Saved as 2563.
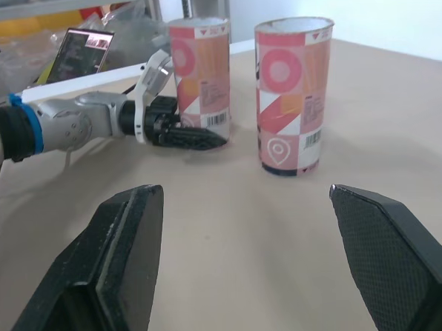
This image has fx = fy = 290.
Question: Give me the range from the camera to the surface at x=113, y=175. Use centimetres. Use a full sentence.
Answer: Looking through the camera, the surface at x=113, y=175 is about 34.1 cm away.

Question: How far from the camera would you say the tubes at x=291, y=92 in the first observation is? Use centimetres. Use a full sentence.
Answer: Looking through the camera, the tubes at x=291, y=92 in the first observation is about 25.9 cm away.

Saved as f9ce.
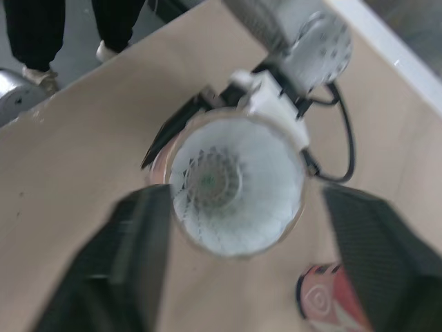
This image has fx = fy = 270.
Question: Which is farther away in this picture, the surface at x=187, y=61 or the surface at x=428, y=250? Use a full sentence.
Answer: Comparing the surface at x=187, y=61 with the surface at x=428, y=250, the object at greater depth is the surface at x=187, y=61.

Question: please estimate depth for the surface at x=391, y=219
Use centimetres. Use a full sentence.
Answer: The surface at x=391, y=219 is at a depth of 7.0 cm.

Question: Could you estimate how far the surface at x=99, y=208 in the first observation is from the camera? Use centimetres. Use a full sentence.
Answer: From the lens, the surface at x=99, y=208 in the first observation is about 7.3 cm away.

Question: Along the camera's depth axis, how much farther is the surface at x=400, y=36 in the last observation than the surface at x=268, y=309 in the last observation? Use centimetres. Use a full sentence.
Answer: From the camera, the surface at x=400, y=36 in the last observation is more distant than the surface at x=268, y=309 in the last observation by 29.2 cm.

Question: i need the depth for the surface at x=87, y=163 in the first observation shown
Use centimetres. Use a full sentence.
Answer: From where the picture was taken, the surface at x=87, y=163 in the first observation shown is about 36.8 cm away.

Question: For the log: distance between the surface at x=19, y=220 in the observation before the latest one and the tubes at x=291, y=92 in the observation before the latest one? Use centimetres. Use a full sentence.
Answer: Measured point to point, the surface at x=19, y=220 in the observation before the latest one and the tubes at x=291, y=92 in the observation before the latest one are 29.9 cm apart.

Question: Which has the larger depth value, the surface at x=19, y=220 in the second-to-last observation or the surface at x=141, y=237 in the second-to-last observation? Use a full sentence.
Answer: Between the surface at x=19, y=220 in the second-to-last observation and the surface at x=141, y=237 in the second-to-last observation, the object deeper in the scene is the surface at x=19, y=220 in the second-to-last observation.

